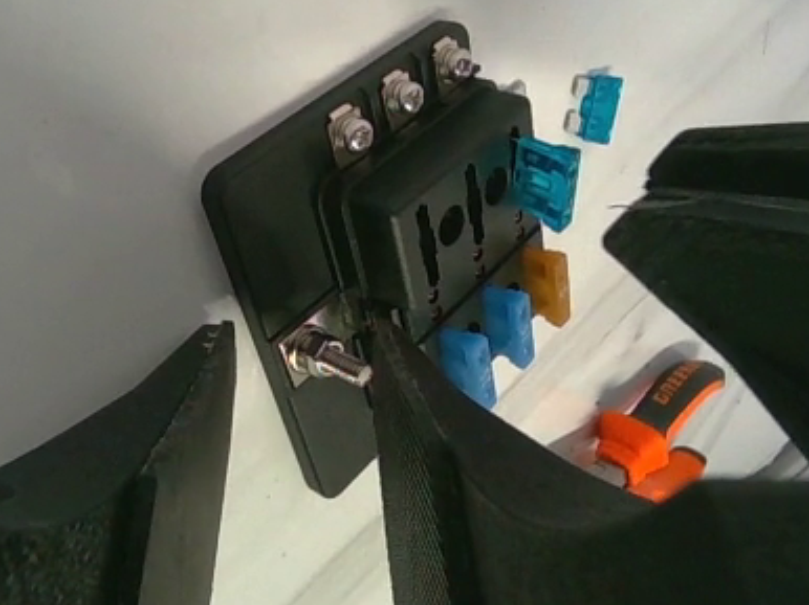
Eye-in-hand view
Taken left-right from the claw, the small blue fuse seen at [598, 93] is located 8 cm to the right.
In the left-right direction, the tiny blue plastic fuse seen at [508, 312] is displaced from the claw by 5 cm to the right.
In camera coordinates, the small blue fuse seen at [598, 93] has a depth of 21 cm.
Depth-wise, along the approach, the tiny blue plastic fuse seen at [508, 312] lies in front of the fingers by 1 cm.
